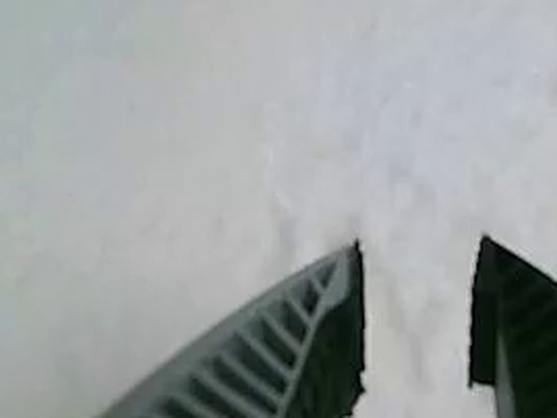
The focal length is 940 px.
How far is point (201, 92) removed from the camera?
10.85 inches

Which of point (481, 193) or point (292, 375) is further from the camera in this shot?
point (481, 193)

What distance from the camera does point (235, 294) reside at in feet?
0.798

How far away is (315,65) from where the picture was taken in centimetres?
26.8

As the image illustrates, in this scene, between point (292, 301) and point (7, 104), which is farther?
point (7, 104)

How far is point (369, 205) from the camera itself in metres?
0.242

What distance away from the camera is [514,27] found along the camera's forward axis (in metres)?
0.252

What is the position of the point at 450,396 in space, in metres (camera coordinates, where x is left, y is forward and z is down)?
(-0.038, 0.214, 0.042)

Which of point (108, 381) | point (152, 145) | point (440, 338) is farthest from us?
point (152, 145)

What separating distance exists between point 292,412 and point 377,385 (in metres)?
0.121

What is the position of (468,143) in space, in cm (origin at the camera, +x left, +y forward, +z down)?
(-4.9, 24.1, -1.6)

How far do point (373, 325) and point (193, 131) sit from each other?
0.264ft

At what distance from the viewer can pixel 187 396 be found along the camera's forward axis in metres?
0.103

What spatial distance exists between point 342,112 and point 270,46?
3.5cm

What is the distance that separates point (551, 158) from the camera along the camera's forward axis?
0.761ft

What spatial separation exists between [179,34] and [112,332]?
0.304ft

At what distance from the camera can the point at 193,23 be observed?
288 millimetres

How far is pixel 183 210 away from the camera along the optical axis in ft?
0.851

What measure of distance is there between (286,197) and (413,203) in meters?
0.034

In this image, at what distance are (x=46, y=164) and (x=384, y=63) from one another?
101 millimetres

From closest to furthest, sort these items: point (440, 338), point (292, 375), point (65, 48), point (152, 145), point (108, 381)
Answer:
point (292, 375) → point (440, 338) → point (108, 381) → point (152, 145) → point (65, 48)

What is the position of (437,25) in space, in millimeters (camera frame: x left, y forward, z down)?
(-45, 261, -52)

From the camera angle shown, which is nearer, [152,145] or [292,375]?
[292,375]
